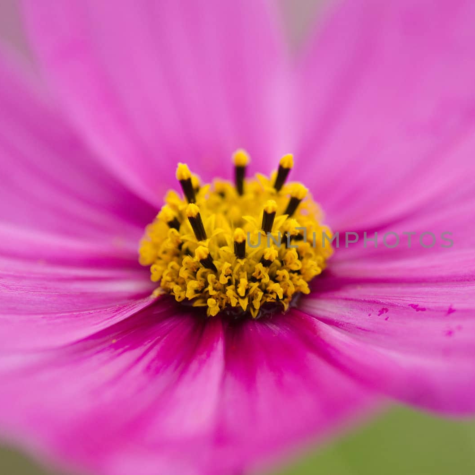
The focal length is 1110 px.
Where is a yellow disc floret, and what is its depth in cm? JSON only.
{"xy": [237, 242], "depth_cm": 8.4}
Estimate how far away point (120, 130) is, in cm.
9.9
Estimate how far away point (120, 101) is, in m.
0.100
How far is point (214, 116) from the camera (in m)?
0.104
